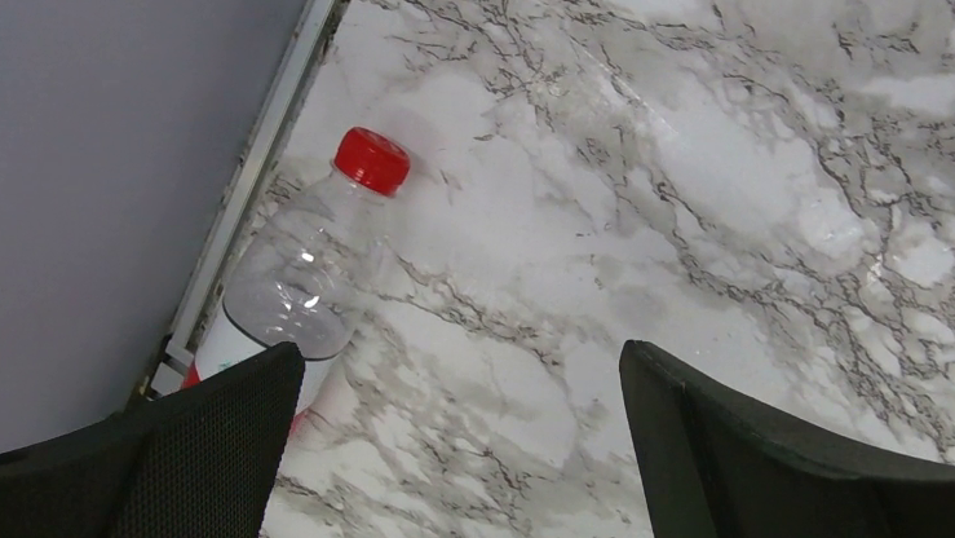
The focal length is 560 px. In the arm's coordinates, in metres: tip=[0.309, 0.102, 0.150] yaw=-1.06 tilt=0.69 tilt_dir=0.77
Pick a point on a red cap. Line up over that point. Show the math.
Red cap: pixel (374, 161)
Where the gripper would land: (526, 262)
Offset right in the image: about -0.061 m
Offset up in the image: about 0.050 m
Image right, in the arm's axes = (cos(yaw), sin(yaw)) = (cos(-1.06), sin(-1.06)) = (0.489, -0.872)
Image up, in the arm's axes = (-sin(yaw), cos(yaw)) = (0.872, 0.489)
Move = offset right * image right + offset up * image up = -0.061 * (0.489, -0.872) + 0.050 * (0.872, 0.489) = (0.014, 0.078) m
Goal = tip + move = (0.309, 0.102) + (0.014, 0.078) = (0.323, 0.180) m
Distance to move = sqrt(0.014^2 + 0.078^2) = 0.079 m
Already lined up (within 0.02 m)? 0.079 >= 0.02, so no
